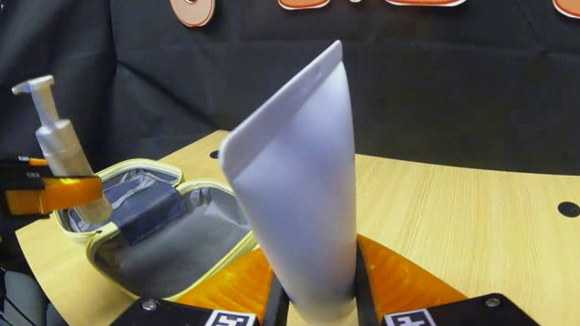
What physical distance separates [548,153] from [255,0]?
2.299 ft

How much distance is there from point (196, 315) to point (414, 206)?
0.472 metres

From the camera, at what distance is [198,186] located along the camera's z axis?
527mm

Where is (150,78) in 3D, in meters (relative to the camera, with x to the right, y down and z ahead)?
(-0.475, -0.295, 0.862)

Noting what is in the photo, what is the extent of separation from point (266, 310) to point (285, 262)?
0.026 m

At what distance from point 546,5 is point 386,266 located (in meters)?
0.484

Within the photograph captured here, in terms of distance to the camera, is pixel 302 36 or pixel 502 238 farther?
pixel 302 36

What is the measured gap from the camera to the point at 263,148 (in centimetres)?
6.9

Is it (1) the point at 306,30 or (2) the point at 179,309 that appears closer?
(2) the point at 179,309

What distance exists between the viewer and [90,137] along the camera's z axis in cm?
84.2

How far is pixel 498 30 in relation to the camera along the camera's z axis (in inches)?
12.88

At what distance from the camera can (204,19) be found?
605 millimetres

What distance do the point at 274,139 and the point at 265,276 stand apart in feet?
0.263

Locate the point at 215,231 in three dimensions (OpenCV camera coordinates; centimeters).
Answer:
(-12.9, 13.9, 48.9)

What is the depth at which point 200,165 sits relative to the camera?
2.376ft

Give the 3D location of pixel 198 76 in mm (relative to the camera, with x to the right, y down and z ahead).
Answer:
(-257, -258, 747)

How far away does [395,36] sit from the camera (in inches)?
16.88

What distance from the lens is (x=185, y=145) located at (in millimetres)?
872

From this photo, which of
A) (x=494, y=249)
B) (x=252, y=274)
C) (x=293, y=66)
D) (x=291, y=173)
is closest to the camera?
(x=291, y=173)

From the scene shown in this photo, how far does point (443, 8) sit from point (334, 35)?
210mm

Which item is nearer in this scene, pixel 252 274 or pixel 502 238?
pixel 252 274

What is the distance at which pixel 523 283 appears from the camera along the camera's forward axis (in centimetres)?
27.4

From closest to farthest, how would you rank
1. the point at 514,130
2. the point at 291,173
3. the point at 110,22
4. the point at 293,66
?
the point at 291,173 → the point at 514,130 → the point at 293,66 → the point at 110,22
